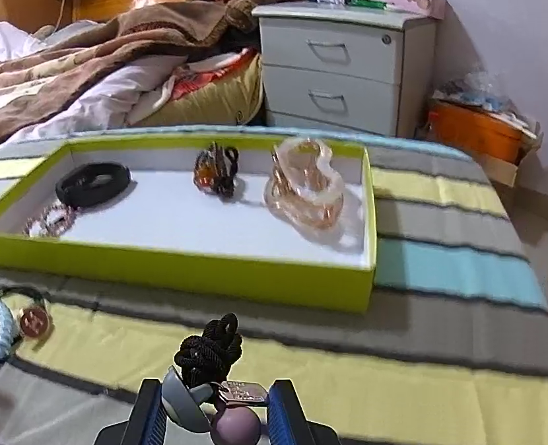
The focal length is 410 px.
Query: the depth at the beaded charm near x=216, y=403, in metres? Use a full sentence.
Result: Looking through the camera, the beaded charm near x=216, y=403 is about 0.108 meters away.
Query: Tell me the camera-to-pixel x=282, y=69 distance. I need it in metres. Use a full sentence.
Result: In this image, the depth of pixel x=282, y=69 is roughly 1.063 meters.
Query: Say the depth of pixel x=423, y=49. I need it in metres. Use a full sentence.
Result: Pixel x=423, y=49 appears at a camera distance of 1.043 meters.
